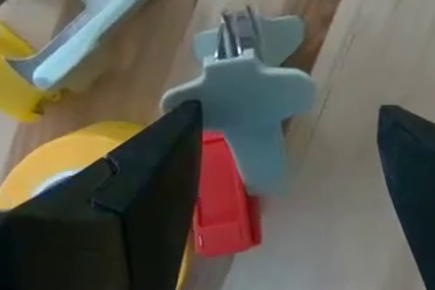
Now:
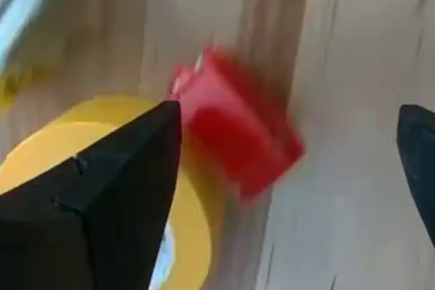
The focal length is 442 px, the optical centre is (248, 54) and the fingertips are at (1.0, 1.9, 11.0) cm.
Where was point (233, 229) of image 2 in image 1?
[194, 278]
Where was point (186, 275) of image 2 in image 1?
out of view
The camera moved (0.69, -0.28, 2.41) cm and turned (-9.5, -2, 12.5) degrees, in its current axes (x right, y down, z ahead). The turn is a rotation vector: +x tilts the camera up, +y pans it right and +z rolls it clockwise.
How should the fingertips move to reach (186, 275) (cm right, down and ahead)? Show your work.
Same point in image 1: out of view, so can't triangulate
Depth ≈ 11.1 cm
Right of the camera = (x - centre x) · depth / focal length = (186 - 248) · 11.1 / 442 = -1.6 cm
Down from the camera = (y - centre y) · depth / focal length = (275 - 54) · 11.1 / 442 = 5.5 cm
From the fingertips = (right, down, depth) - fingertips = (-1.6, 5.5, 11.1) - (1.0, 1.9, 11.0) = (-2.6, 3.6, 0.1) cm
If I closed now, would that point be between the fingertips? no
